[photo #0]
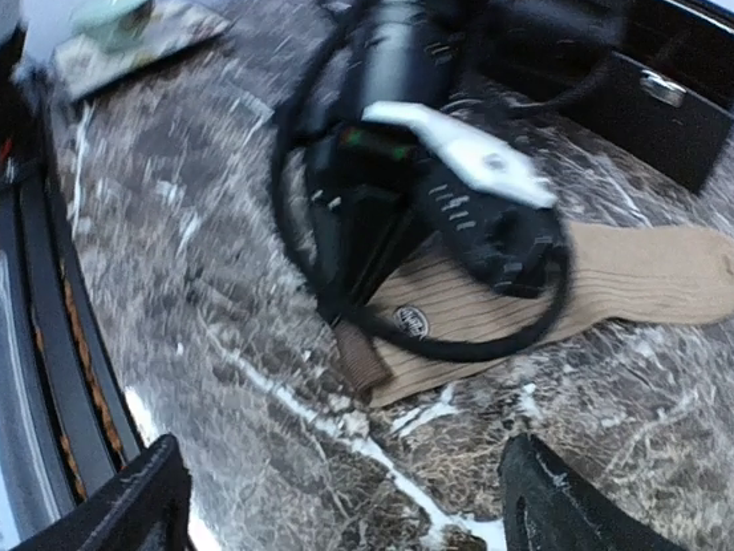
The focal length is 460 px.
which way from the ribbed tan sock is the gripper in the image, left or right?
Left
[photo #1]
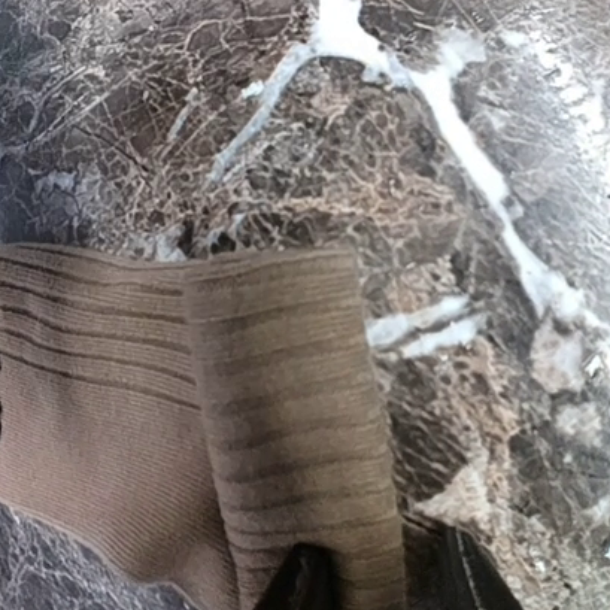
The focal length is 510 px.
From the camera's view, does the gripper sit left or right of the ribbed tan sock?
Right
